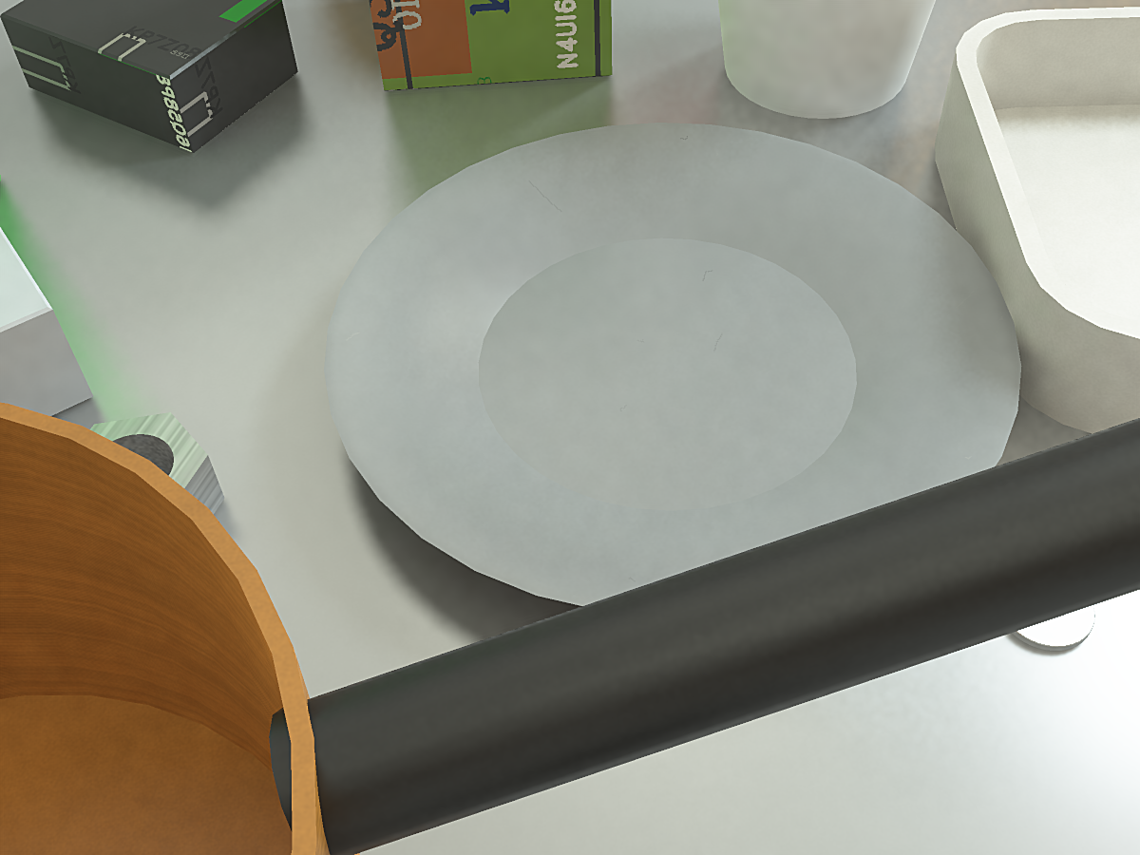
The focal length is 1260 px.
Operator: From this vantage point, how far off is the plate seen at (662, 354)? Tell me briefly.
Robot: Looks like 13.3 inches.
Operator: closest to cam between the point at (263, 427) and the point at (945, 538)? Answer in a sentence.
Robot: That would be the point at (945, 538).
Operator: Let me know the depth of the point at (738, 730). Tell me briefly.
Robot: About 10.6 inches.
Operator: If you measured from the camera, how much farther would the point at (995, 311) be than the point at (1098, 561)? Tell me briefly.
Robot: Close to 6.4 inches.
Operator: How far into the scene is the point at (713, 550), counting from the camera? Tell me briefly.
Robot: Approximately 11.2 inches.
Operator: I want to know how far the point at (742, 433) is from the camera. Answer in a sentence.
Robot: It's roughly 12.5 inches from the lens.
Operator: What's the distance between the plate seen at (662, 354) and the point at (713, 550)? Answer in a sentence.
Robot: They're about 2.8 inches apart.
